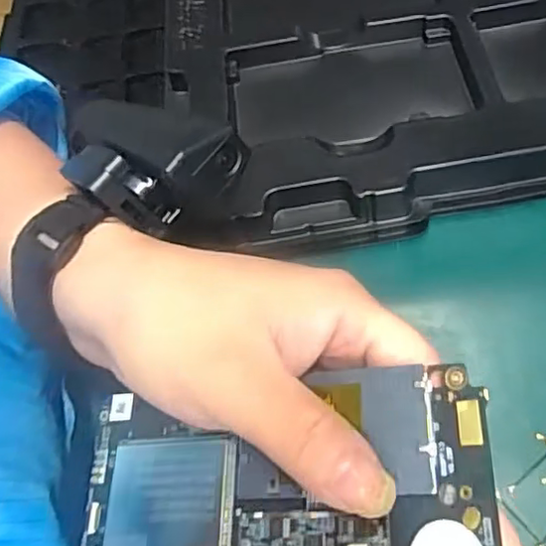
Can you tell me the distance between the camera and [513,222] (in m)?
0.286

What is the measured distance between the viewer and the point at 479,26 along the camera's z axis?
1.026 ft

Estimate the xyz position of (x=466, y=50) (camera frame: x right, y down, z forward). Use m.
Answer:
(0.113, -0.129, 0.315)

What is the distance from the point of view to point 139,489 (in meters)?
0.208

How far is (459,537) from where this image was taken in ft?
0.537

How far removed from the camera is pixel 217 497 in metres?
0.196

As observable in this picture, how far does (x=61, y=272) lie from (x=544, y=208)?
8.70 inches

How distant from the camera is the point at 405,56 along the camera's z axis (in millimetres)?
326

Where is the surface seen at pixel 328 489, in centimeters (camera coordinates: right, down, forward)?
(1.6, 5.3, 16.6)

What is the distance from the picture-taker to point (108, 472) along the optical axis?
8.51 inches

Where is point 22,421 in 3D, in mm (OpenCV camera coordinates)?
(-77, 44, 219)

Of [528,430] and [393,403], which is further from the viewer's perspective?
[528,430]

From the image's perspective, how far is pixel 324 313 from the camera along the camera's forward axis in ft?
0.596

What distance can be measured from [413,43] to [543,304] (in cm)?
16.3

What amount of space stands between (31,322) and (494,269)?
0.645 feet

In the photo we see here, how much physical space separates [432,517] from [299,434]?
41mm

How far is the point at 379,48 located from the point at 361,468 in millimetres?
245

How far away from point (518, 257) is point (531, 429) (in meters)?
0.077

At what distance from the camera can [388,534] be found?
0.172 metres
